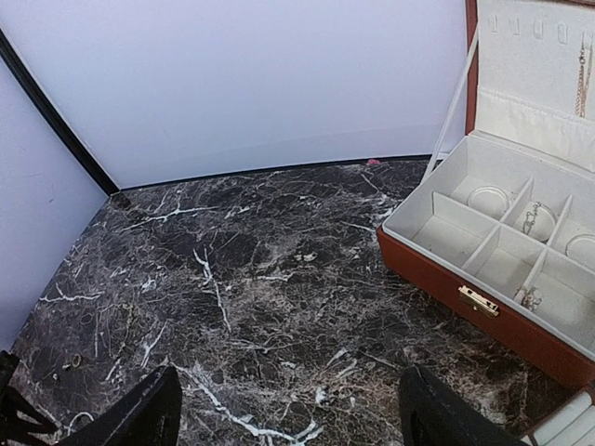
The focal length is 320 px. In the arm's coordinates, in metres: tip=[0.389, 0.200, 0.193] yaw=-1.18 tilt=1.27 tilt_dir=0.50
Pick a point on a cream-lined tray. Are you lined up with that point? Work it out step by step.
Cream-lined tray: at (505, 239)
Spot straight below the gripper: (371, 440)
Error right in the picture: about 0.163 m
Error up in the picture: about 0.145 m
Picture right, in the arm's axes = (cos(yaw), sin(yaw)) = (cos(-1.18), sin(-1.18)) = (0.381, -0.925)
Picture up, in the arm's axes = (-sin(yaw), cos(yaw)) = (0.925, 0.381)
Move = error right * picture right + error up * picture up = 0.163 * (0.381, -0.925) + 0.145 * (0.925, 0.381) = (0.196, -0.096) m
Target = tip + move = (0.389, 0.200) + (0.196, -0.096) = (0.585, 0.104) m
Length of the move = sqrt(0.196^2 + (-0.096)^2) = 0.218 m
Lined up (within 0.02 m)? 0.218 >= 0.02, so no
